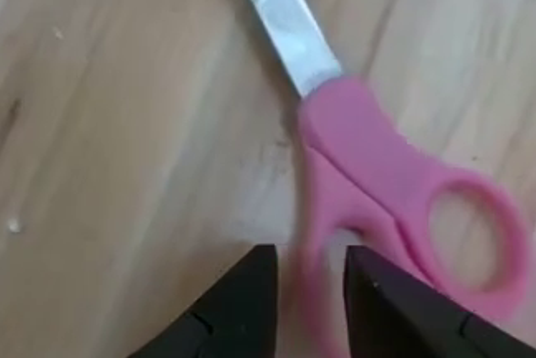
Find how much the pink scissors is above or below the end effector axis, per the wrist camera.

Nudge it 1.3 cm up.

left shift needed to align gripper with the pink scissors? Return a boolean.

false

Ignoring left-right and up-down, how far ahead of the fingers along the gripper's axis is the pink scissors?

Approx. 1.5 cm.

